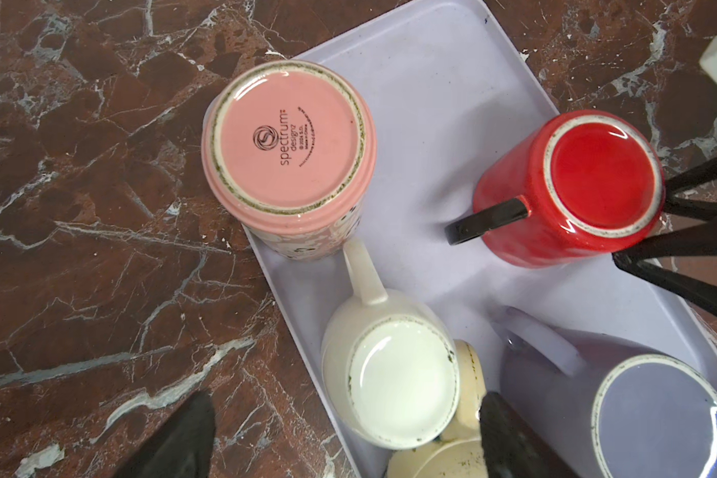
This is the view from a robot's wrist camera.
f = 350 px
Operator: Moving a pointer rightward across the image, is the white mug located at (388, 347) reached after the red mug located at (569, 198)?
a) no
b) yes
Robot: a) no
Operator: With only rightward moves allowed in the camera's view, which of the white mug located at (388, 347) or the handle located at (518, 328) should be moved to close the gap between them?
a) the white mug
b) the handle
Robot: a) the white mug
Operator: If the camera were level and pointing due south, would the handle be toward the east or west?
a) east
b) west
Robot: b) west
